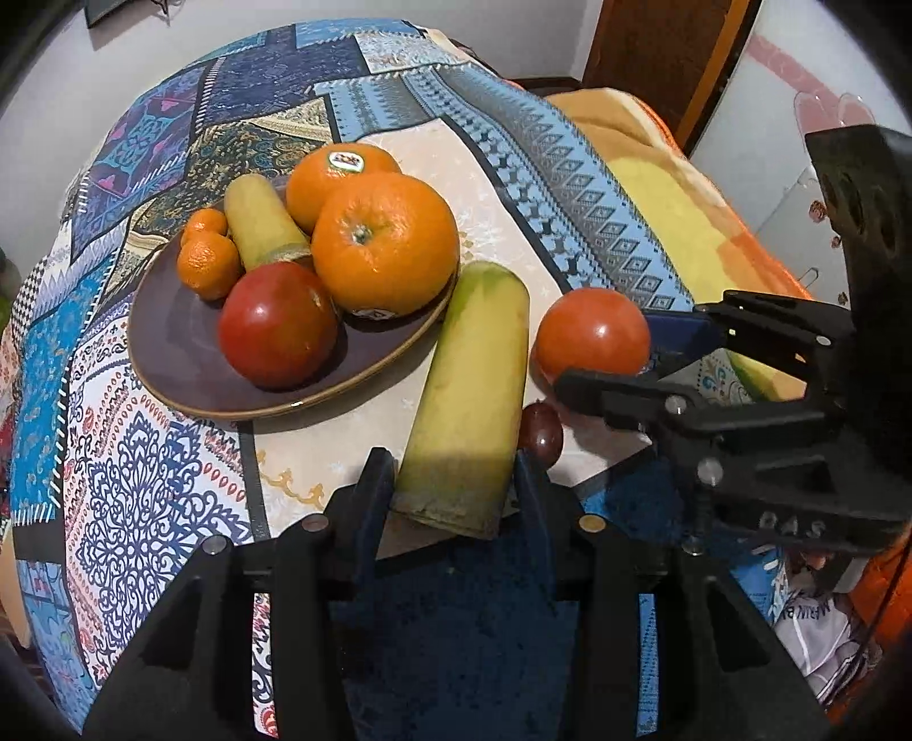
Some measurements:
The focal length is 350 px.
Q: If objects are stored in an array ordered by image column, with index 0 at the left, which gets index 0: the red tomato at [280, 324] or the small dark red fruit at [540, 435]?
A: The red tomato
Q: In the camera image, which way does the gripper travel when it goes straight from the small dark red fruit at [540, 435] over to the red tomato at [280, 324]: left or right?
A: Left
